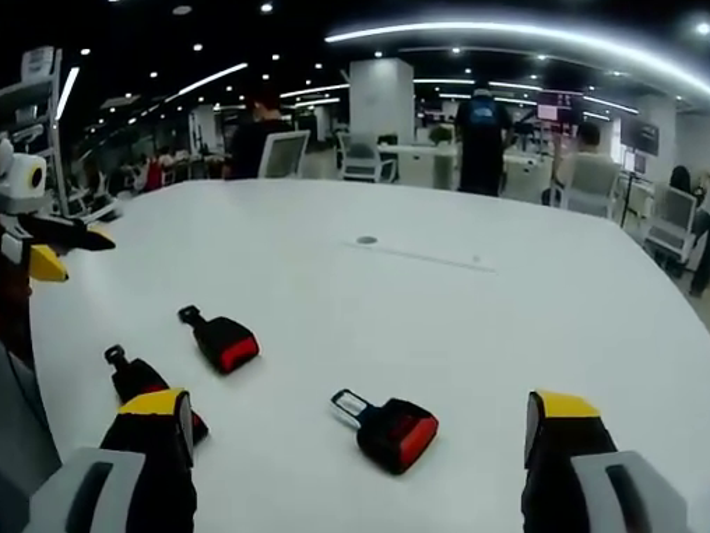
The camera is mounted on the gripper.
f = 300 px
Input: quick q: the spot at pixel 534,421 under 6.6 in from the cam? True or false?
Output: True.
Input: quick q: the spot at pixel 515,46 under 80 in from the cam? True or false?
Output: False.
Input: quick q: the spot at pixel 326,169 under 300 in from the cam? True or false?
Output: True.
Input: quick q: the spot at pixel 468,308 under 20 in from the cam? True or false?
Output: True.
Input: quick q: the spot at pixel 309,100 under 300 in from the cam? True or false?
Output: True.
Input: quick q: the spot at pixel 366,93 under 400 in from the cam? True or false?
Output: True.
